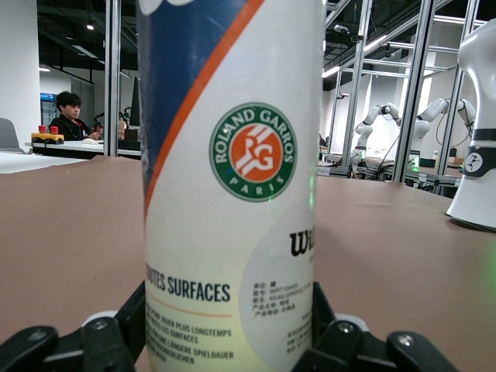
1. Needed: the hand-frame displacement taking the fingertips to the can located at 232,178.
I can touch the can located at 232,178 with my fingertips by moving 0.5 centimeters right, 7.1 centimeters up and 6.3 centimeters back.
